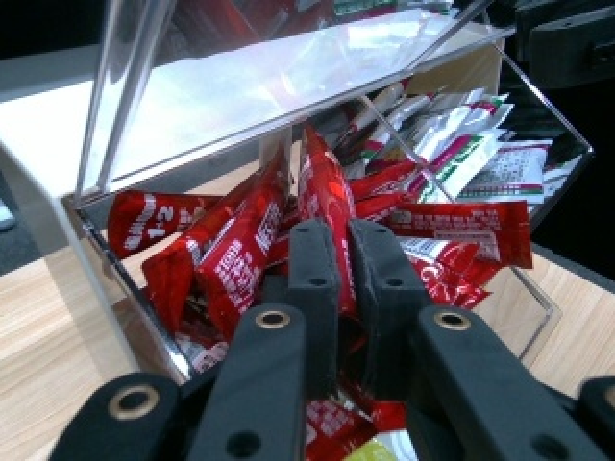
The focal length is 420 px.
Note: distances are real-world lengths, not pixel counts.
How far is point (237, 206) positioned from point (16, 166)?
69 mm

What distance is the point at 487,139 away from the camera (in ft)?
0.694

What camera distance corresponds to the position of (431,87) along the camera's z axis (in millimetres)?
258

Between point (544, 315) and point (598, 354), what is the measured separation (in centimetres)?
13.0

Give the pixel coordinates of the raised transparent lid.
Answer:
(273, 87)

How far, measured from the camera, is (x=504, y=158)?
240mm

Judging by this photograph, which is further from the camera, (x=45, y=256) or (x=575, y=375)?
(x=575, y=375)

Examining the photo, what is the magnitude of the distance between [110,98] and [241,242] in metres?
0.066

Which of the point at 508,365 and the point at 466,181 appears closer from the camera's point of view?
the point at 508,365

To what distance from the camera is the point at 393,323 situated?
0.251 feet

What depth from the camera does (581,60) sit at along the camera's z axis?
0.154m

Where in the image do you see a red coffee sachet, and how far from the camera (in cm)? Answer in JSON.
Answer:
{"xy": [331, 206], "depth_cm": 13.1}

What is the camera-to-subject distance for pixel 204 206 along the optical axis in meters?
0.155

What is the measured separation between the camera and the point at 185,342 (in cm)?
11.3

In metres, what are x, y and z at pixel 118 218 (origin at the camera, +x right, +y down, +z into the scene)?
(-0.057, -0.004, 0.123)

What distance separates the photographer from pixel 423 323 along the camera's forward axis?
0.223ft

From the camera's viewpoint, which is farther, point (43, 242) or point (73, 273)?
point (43, 242)

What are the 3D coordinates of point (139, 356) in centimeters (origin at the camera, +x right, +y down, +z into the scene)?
(-5.5, 4.1, 13.4)

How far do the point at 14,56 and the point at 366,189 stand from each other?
6.302ft
